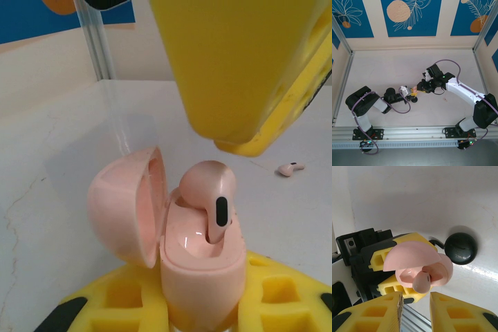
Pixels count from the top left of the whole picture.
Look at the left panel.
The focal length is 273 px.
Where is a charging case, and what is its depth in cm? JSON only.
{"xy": [202, 276], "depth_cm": 5.6}
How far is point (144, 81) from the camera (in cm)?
68.1
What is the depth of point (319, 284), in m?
0.07
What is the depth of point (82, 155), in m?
0.38
